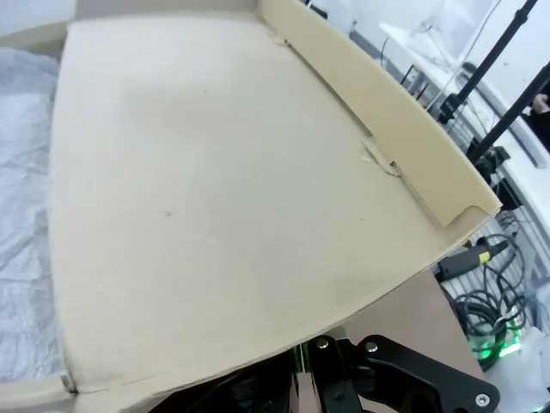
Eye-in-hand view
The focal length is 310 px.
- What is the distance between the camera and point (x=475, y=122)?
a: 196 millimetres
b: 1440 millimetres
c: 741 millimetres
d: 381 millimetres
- c: 741 millimetres
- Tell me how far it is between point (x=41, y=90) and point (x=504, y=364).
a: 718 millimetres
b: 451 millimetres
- a: 718 millimetres
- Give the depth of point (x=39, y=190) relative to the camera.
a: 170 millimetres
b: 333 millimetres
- a: 170 millimetres
